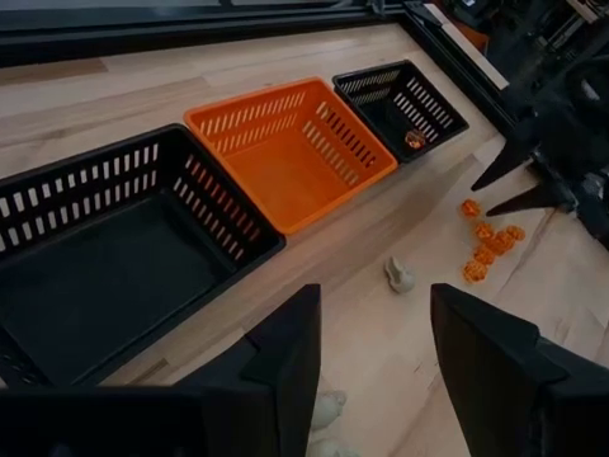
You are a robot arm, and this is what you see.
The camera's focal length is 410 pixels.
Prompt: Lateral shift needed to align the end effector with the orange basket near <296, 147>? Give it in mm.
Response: 59mm left.

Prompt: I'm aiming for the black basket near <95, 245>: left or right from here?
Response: Left.

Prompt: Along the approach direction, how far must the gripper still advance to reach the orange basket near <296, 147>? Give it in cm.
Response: Approx. 30.7cm.

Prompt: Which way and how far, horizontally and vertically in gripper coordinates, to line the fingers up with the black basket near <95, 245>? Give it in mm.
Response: 172mm left, then 43mm down.

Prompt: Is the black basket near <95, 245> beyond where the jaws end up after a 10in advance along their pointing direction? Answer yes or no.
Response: No.

